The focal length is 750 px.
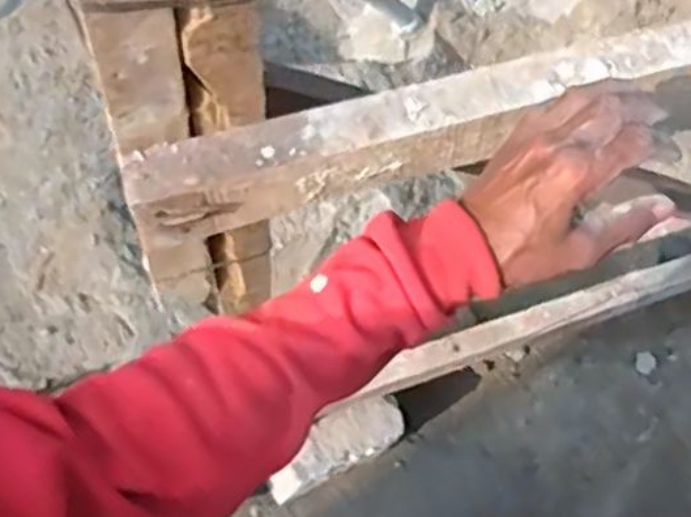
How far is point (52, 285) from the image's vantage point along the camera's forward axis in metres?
1.319

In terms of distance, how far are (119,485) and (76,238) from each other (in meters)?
0.989

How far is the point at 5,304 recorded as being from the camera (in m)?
1.368

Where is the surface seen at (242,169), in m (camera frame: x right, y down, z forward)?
(-0.067, -0.061, 0.509)

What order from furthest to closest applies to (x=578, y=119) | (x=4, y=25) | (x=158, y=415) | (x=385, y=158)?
(x=4, y=25) → (x=385, y=158) → (x=578, y=119) → (x=158, y=415)

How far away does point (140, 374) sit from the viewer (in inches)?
14.69

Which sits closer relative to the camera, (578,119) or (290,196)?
(578,119)

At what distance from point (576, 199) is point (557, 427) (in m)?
1.053

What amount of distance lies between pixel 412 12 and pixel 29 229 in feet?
2.526

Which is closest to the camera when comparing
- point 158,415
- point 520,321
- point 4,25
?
point 158,415

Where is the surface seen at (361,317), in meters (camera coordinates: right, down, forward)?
(0.009, 0.028, 0.381)

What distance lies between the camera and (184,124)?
510mm

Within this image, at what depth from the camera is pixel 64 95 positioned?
1.260m

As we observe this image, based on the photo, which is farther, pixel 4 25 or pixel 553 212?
pixel 4 25

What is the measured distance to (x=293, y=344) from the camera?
14.99 inches

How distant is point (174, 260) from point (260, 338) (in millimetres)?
307

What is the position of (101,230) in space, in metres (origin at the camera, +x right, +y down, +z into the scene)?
(-0.387, -0.051, 1.273)

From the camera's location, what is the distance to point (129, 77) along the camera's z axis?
1.500ft

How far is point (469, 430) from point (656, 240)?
50.0 centimetres

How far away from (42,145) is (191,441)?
103.9 cm

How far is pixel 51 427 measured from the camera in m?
0.338

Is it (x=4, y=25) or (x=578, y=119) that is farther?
(x=4, y=25)

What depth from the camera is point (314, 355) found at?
1.249 ft
